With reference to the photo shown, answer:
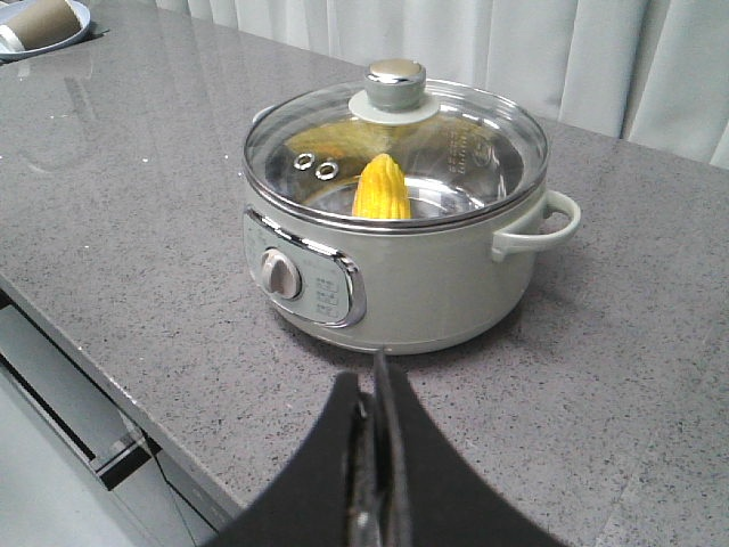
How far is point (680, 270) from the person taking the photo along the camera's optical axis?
524 millimetres

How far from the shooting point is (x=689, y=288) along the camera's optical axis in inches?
19.83

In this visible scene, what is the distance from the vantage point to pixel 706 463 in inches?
14.60

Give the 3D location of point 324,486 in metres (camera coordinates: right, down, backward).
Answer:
(-0.005, 0.029, -0.074)

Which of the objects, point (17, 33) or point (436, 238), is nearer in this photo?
point (436, 238)

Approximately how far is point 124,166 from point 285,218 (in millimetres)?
415

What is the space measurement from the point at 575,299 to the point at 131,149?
0.58 meters

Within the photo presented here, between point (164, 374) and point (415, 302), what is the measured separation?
0.21m

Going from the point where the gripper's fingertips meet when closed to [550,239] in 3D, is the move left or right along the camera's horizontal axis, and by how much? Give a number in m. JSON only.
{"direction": "right", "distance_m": 0.120}

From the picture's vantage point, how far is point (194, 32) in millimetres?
1125

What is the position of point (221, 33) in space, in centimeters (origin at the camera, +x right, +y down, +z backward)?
(-27.5, -44.6, -111.3)

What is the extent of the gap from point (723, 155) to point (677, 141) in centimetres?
5.3

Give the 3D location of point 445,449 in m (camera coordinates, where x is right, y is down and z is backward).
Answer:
(0.012, 0.028, -0.083)

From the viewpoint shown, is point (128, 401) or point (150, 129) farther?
point (150, 129)

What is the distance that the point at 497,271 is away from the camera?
1.299ft

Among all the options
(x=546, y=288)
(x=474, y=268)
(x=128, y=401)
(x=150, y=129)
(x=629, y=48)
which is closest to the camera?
(x=474, y=268)

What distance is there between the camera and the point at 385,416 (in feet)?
0.31

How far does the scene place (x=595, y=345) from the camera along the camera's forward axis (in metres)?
0.45

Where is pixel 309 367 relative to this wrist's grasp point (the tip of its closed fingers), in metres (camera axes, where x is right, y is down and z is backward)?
(-0.044, 0.053, -0.327)

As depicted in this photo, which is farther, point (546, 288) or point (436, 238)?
point (546, 288)

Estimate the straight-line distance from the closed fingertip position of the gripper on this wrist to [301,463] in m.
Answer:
0.04

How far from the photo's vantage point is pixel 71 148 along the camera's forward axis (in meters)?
0.75

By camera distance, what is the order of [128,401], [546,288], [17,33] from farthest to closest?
[17,33], [546,288], [128,401]

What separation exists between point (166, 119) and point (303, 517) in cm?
82.6

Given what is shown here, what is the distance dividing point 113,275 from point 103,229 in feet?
0.28

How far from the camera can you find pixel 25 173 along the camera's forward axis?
0.70 m

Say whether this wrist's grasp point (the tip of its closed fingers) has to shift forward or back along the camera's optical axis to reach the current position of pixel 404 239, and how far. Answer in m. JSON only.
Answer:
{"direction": "forward", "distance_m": 0.240}
